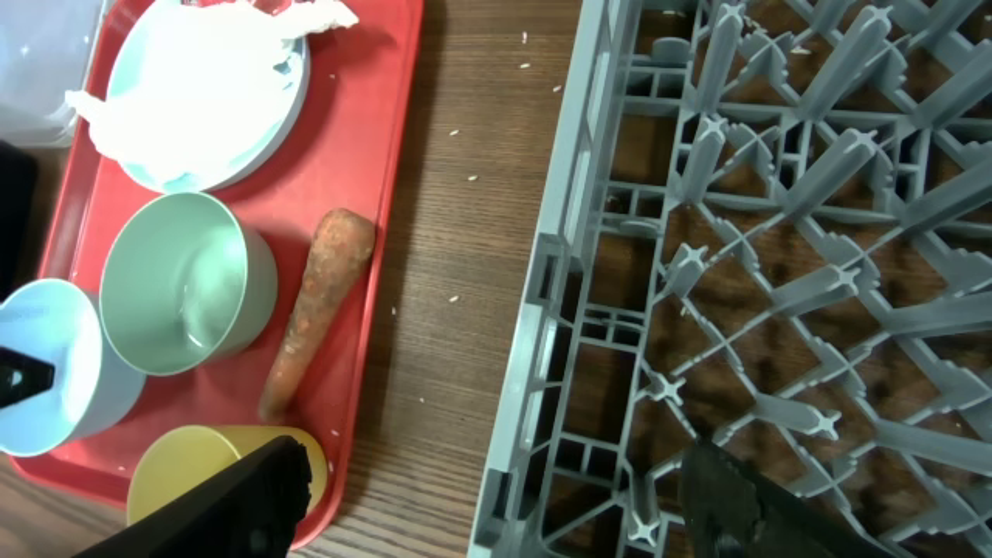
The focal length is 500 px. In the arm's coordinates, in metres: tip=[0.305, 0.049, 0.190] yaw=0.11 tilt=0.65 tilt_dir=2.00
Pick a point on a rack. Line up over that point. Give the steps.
Rack: pixel (775, 233)
Where the gripper would land: (574, 402)
Error right in the image: about 0.111 m
Error up in the image: about 0.090 m
Image right, in the arm's axes = (cos(yaw), sin(yaw)) = (cos(0.11), sin(0.11)) = (0.994, 0.110)
Image up, in the arm's axes = (-sin(yaw), cos(yaw)) = (-0.110, 0.994)
Move = error right * image right + error up * image up = 0.111 * (0.994, 0.110) + 0.090 * (-0.110, 0.994) = (0.100, 0.102) m
New position = tip + move = (0.305, 0.049) + (0.100, 0.102) = (0.405, 0.151) m
Length of the move = sqrt(0.100^2 + 0.102^2) = 0.143 m
Lined up to begin with (within 0.02 m)? 0.143 >= 0.02, so no
